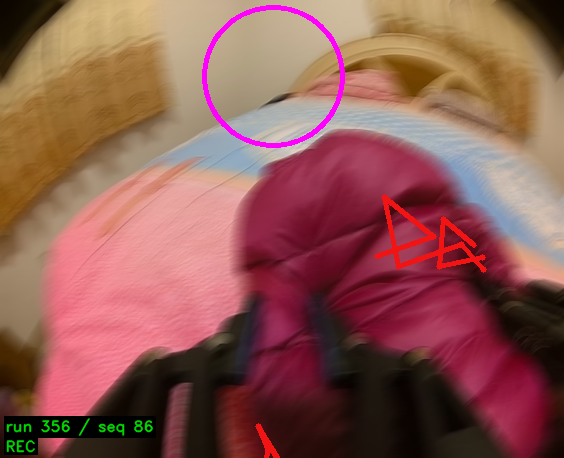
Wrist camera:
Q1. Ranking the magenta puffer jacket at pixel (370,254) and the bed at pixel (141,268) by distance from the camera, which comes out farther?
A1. the bed

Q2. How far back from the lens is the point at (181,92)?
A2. 114.2 cm

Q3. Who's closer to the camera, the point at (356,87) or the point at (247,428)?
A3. the point at (247,428)

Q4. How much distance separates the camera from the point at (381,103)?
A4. 95.3 cm

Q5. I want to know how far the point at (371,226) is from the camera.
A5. 11.1 cm

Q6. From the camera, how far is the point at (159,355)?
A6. 6.3 cm

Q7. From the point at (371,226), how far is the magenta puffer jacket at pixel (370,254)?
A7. 1.5 cm

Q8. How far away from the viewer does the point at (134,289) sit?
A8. 18.5 cm

